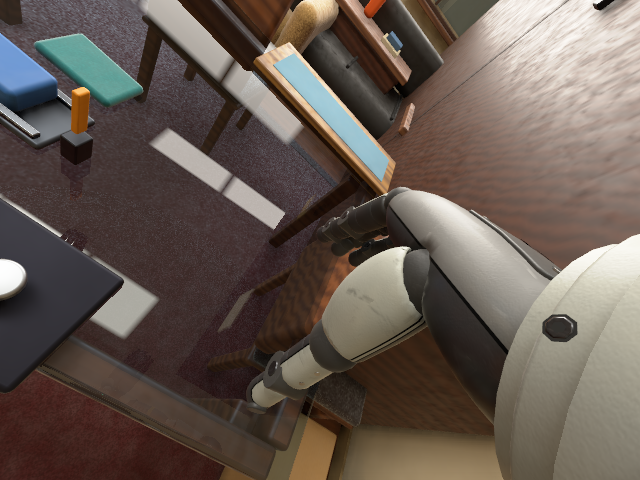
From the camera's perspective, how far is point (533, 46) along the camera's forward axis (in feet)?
3.76

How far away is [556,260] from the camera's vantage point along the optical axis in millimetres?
475

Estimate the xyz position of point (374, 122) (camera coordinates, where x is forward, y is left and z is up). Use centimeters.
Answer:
(210.4, -41.1, 88.5)

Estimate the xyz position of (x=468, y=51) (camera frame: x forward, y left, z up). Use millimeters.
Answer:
(1899, -1009, 1281)

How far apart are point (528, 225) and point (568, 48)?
2.646 feet

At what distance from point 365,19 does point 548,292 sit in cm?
258.4

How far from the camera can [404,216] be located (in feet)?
0.31

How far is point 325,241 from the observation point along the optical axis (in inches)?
7.11

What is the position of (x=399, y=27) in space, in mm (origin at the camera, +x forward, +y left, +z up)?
(2143, -610, 1630)

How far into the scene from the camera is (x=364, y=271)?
8.2 centimetres

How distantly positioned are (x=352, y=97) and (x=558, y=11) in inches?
45.30

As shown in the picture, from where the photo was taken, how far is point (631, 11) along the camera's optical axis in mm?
798

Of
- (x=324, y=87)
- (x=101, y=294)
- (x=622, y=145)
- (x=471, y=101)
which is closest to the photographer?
(x=101, y=294)

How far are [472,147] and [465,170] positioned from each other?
5.14 inches

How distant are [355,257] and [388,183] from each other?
88.0 centimetres

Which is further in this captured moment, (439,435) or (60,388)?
(439,435)

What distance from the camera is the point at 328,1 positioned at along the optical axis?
1.84 meters

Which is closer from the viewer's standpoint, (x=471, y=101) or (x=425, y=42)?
(x=471, y=101)

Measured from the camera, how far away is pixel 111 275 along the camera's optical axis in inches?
15.30

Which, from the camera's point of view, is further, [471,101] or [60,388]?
[471,101]

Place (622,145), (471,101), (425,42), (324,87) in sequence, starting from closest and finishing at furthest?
(622,145), (324,87), (471,101), (425,42)

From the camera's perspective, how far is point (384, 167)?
3.389 ft

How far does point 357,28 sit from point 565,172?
77.55 inches
